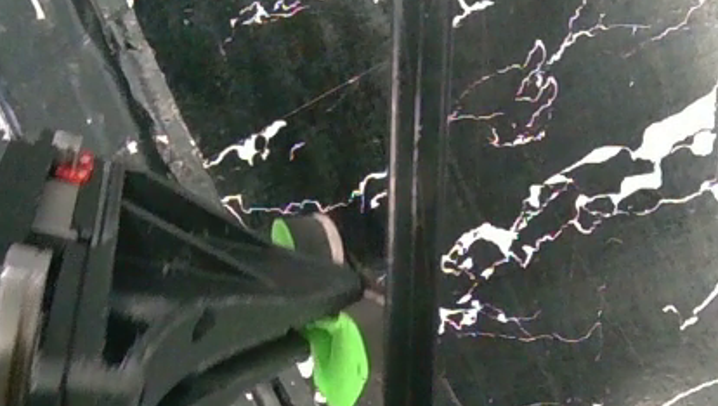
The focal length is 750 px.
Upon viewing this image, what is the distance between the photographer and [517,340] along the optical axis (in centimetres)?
28.1

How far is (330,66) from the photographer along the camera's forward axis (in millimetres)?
299

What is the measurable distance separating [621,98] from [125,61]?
21.2 centimetres

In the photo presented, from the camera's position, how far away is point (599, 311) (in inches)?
10.46

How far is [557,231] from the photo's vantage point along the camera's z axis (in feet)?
0.88

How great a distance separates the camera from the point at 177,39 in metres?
0.33

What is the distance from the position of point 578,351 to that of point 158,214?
0.16 metres

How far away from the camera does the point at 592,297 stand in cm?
26.6

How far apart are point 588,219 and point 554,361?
0.184 feet

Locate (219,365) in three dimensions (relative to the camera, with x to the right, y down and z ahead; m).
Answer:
(-0.037, 0.043, 0.200)

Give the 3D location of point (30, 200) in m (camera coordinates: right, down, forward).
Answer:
(-0.068, 0.000, 0.162)

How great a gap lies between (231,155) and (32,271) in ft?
0.65

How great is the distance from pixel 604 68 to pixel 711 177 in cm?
5.1

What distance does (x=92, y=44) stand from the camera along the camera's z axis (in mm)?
350

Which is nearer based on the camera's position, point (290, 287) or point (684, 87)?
point (290, 287)

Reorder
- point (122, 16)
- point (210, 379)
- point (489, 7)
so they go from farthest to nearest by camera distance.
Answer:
point (122, 16)
point (489, 7)
point (210, 379)

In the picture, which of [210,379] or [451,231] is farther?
[451,231]

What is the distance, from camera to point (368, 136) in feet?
0.97

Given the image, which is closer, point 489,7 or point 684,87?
point 684,87

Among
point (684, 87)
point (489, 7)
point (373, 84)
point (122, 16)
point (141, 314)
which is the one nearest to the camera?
point (141, 314)

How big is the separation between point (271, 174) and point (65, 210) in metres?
0.14

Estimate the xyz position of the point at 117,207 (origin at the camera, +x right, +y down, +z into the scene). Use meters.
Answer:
(-0.058, 0.002, 0.187)

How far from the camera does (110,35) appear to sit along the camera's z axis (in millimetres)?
345
